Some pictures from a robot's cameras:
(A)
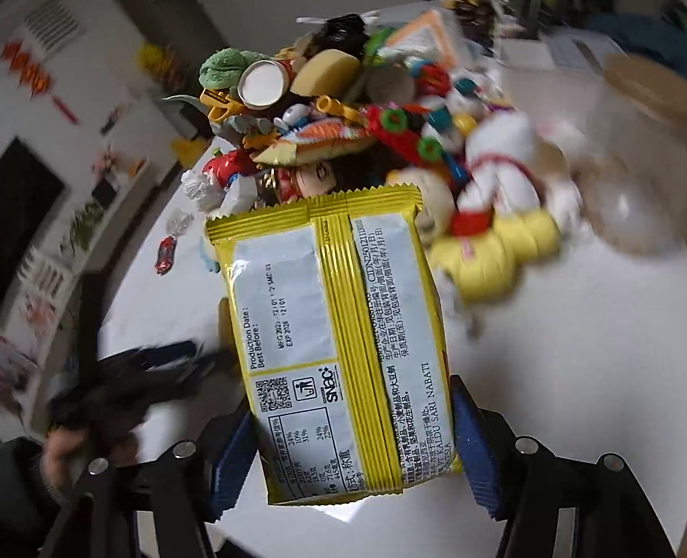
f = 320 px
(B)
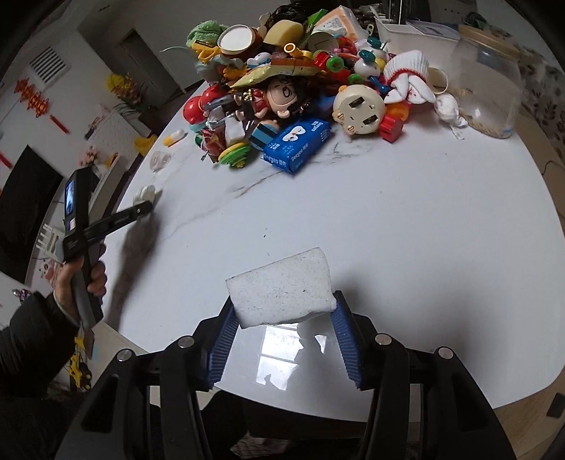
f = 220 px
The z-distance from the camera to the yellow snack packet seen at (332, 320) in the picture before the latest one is 4 in.
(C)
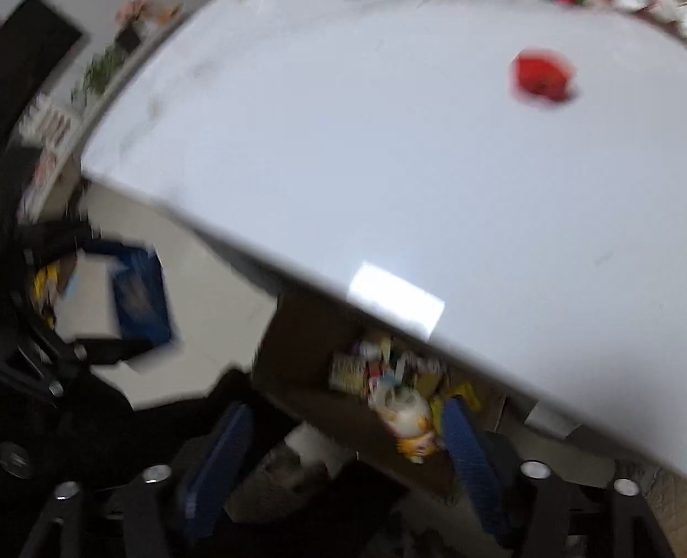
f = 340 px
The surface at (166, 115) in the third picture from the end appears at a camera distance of 93 in.
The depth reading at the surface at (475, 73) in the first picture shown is 11 in.
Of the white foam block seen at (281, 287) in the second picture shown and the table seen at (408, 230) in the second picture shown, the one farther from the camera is the table.
